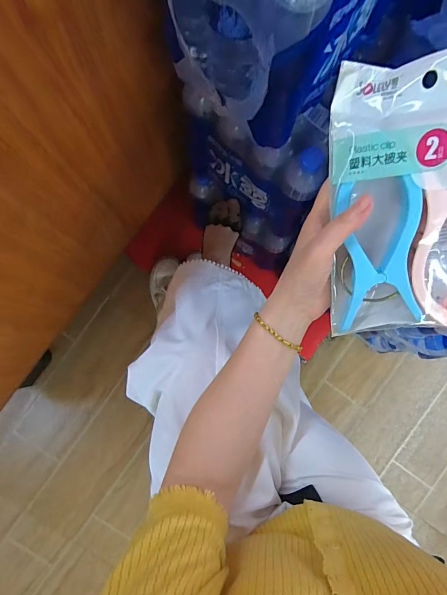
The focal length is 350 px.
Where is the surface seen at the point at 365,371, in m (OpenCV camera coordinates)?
(0.405, 0.218, 0.936)

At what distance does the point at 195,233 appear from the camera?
3.126 ft

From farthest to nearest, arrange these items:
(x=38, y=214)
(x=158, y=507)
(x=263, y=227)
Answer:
1. (x=263, y=227)
2. (x=38, y=214)
3. (x=158, y=507)

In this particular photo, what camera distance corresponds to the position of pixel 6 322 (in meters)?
0.649

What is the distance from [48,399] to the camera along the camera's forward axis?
3.037 ft

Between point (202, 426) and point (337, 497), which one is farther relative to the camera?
point (337, 497)

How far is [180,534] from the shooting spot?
26.1 cm

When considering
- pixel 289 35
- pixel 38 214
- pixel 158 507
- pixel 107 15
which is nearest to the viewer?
pixel 158 507

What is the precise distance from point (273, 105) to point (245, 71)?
0.152ft

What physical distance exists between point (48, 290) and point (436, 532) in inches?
46.35

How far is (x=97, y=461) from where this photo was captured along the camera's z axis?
924 millimetres

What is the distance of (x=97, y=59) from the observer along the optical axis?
0.498 metres

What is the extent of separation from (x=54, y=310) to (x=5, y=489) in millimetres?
556

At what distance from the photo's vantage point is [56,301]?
76.2 centimetres

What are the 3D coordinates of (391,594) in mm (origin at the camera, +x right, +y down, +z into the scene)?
(134, 236, 223)

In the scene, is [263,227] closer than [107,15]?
No

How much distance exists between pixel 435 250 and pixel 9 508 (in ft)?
3.762

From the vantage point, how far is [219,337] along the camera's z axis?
408 millimetres

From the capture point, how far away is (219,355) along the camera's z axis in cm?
38.8

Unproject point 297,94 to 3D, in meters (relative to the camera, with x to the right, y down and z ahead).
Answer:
(0.090, -0.223, 0.457)

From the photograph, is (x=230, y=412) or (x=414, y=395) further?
(x=414, y=395)

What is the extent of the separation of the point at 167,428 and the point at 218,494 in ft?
0.326

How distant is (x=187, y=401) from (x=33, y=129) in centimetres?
35.8
